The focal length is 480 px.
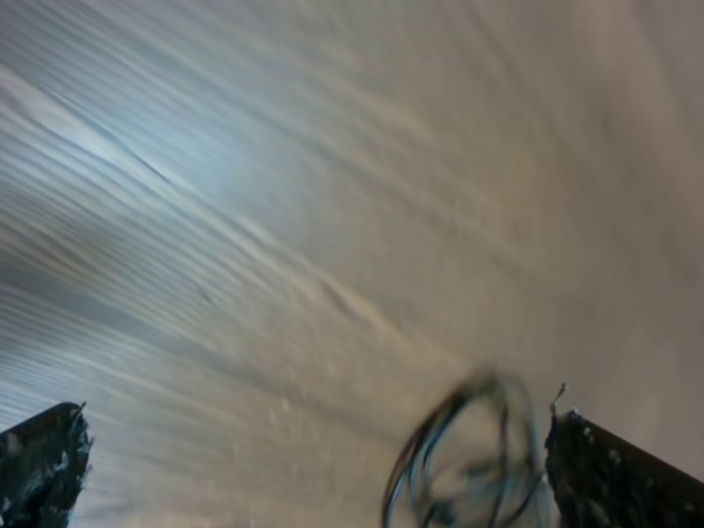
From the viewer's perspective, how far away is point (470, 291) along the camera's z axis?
0.386 meters

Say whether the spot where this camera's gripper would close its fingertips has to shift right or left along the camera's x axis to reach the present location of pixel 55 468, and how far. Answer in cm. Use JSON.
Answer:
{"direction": "left", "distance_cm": 4.6}

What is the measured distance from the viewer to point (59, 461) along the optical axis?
0.268 feet

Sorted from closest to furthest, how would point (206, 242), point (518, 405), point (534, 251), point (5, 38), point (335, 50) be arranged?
point (5, 38) → point (206, 242) → point (335, 50) → point (534, 251) → point (518, 405)

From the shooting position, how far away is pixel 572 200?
0.449m

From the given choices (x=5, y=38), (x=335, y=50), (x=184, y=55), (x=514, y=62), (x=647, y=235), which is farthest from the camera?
(x=647, y=235)

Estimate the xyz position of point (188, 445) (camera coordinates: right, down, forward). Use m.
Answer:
(-0.093, 0.103, 0.264)

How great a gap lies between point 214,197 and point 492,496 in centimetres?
40.2

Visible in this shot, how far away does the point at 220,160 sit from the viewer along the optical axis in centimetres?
24.4

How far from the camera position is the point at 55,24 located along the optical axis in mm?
191

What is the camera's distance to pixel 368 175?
0.304m

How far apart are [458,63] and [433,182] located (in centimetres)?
8.2

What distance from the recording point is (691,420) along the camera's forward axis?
78.1 cm

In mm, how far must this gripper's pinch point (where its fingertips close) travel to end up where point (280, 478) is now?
243

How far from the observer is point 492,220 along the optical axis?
38.5cm

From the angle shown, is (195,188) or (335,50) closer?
(195,188)

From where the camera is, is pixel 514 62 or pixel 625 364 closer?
pixel 514 62

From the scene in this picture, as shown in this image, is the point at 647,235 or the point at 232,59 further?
the point at 647,235

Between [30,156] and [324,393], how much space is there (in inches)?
8.51

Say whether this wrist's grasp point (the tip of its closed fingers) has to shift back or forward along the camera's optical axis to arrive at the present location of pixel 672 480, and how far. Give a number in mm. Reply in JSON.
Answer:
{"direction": "back", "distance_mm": 27}

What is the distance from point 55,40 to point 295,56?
0.383 feet

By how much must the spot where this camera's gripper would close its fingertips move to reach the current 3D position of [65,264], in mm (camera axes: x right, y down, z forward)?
(-124, -34, 115)

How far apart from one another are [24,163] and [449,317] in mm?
295

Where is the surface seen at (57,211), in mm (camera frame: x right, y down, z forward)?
(-131, -23, 204)

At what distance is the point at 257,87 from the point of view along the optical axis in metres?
0.248

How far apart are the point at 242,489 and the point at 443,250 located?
214 mm

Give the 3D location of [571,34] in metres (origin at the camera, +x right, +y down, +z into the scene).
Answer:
(0.180, -0.189, 0.400)
